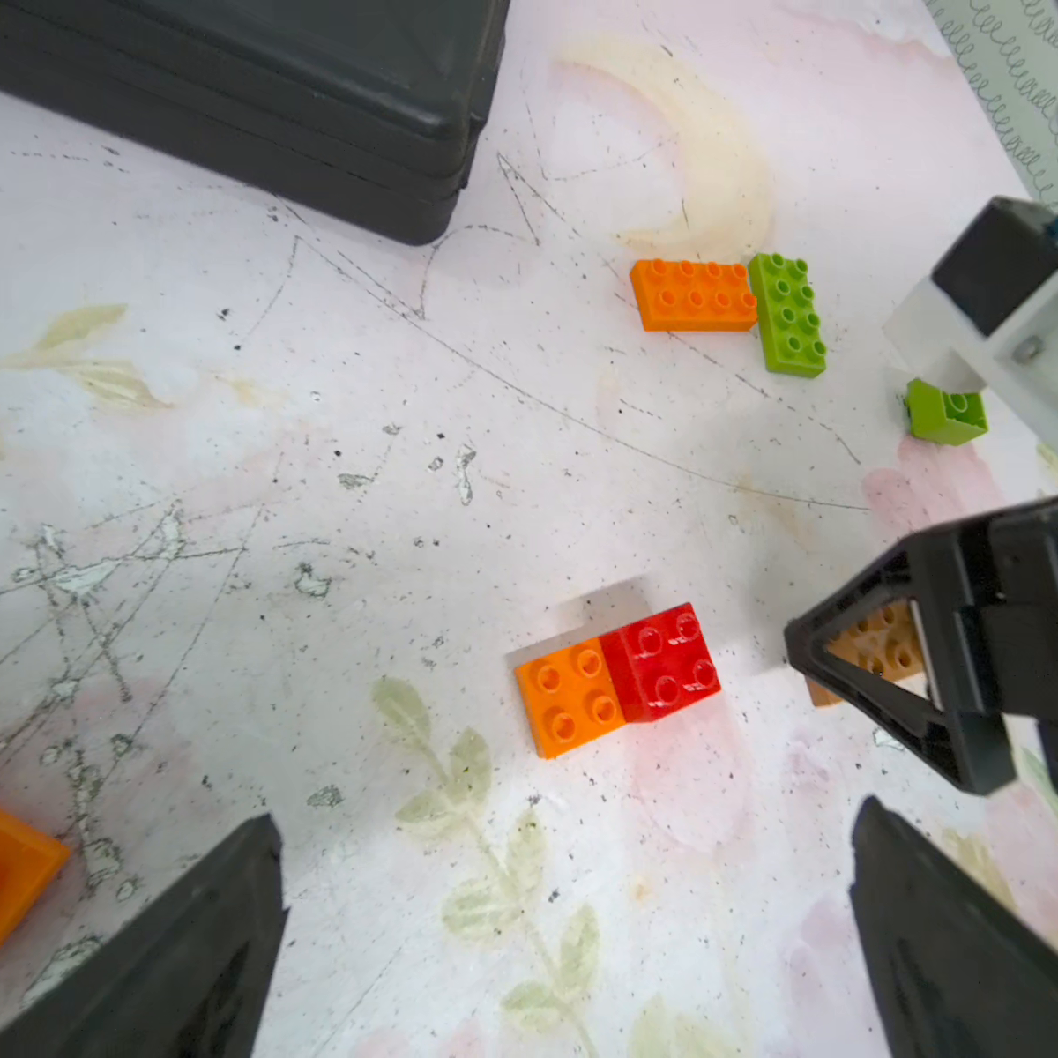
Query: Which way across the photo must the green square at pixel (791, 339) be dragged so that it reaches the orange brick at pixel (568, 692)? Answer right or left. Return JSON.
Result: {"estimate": "left"}
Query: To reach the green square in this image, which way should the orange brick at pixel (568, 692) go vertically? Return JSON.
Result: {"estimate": "up"}
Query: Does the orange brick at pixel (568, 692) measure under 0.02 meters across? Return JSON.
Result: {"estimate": false}
